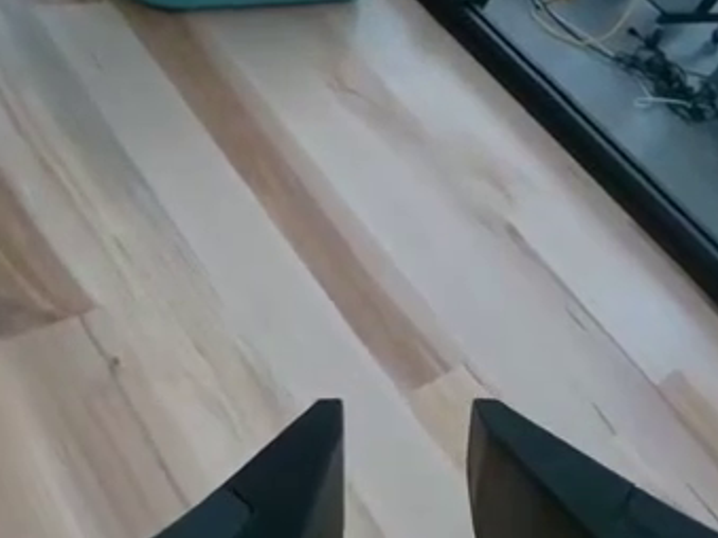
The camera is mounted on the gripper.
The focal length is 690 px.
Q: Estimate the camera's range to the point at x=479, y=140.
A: That's 0.422 metres.
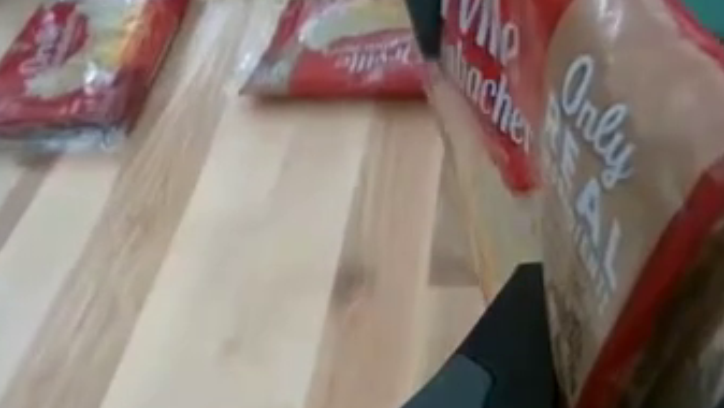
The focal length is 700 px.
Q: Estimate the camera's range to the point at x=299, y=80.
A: That's 0.411 metres.
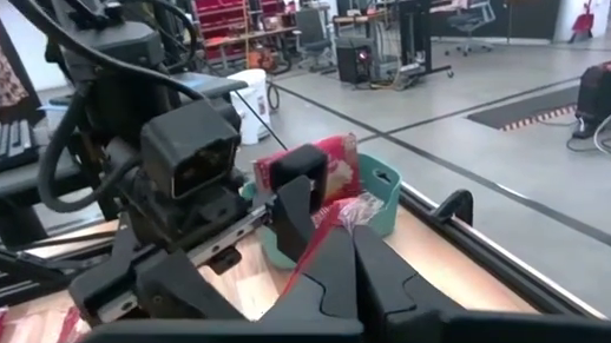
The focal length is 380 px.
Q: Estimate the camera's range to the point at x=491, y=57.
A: That's 5.038 metres.
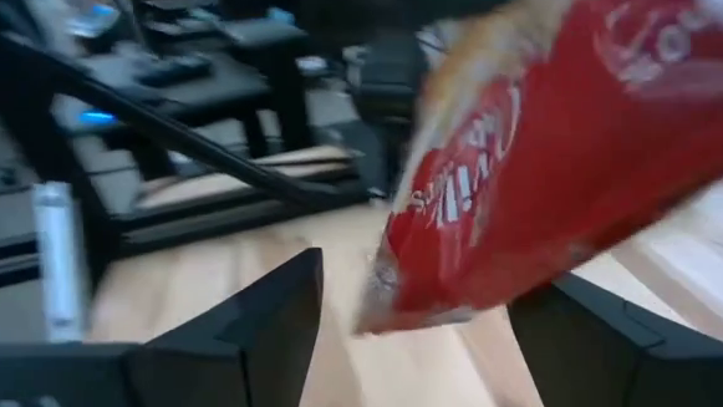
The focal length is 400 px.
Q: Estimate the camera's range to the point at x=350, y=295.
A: That's 0.374 metres.
